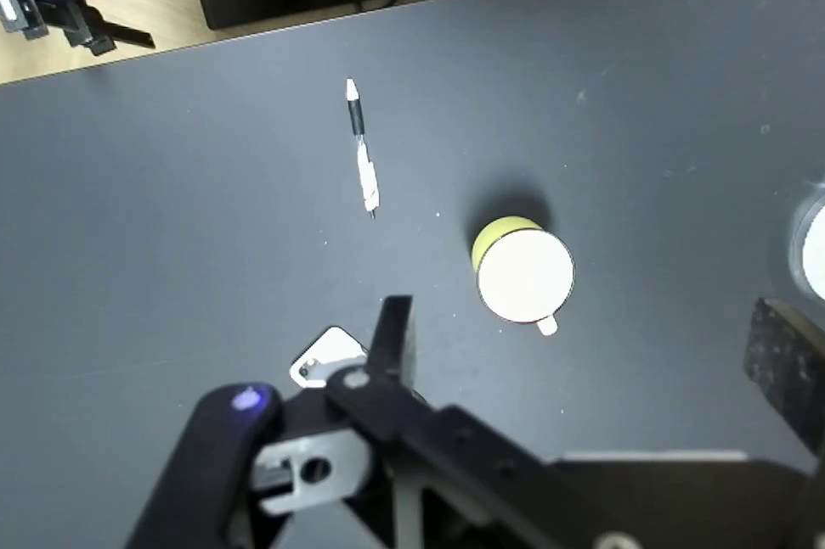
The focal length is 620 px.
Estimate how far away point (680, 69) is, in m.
0.649
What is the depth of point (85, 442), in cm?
67.7
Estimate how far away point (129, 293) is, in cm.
64.0
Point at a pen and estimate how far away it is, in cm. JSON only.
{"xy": [362, 151], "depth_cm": 63.0}
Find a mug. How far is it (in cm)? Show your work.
Pixel: (524, 275)
Endpoints: (502, 317), (538, 225)
Size in the image = √((538 - 502)² + (317 - 225)²) = 99 px
True size ≈ 9.6 cm
Depth = focal length × true size / size in the image = 620 × 9.6 / 99 = 60.1 cm
